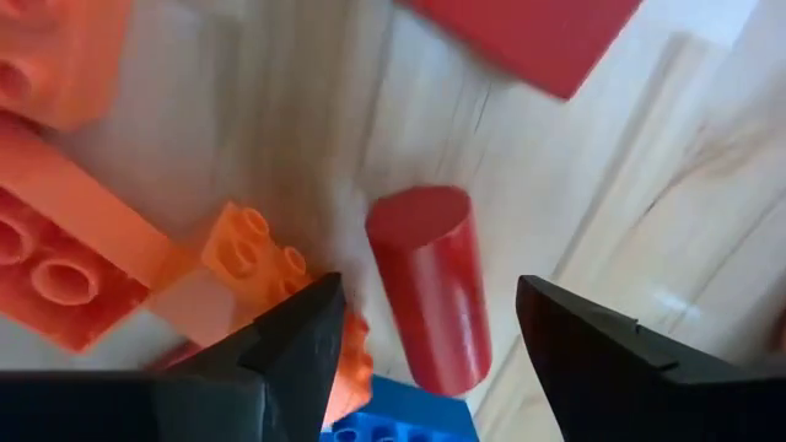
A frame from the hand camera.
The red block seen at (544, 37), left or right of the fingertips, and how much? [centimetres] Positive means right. 2
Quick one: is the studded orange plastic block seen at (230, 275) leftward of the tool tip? Yep.
